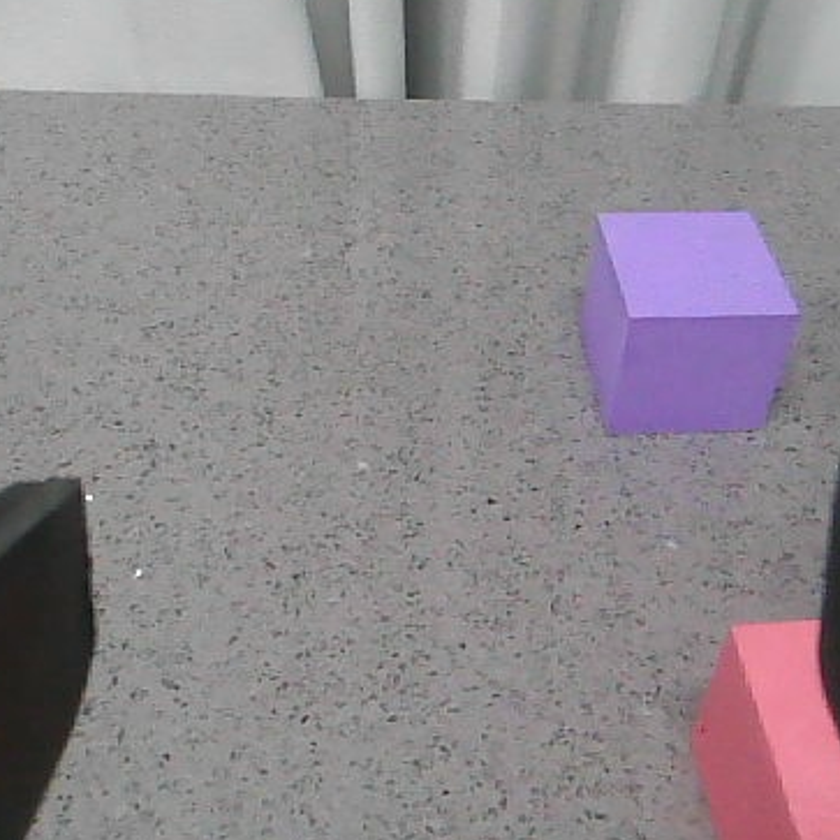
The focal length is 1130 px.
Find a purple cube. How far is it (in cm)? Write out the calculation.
Position in the image: (690, 322)
Endpoints: (689, 214), (693, 432)
Size in pixels = √((693 − 689)² + (432 − 214)²) = 218 px
Real size ≈ 8.2 cm
Distance from the camera = focal length × real size ÷ size in pixels = 1130 × 8.2 ÷ 218 = 42.5 cm
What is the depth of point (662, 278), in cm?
40.7
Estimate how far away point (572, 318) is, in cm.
47.8
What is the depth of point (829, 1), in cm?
60.6
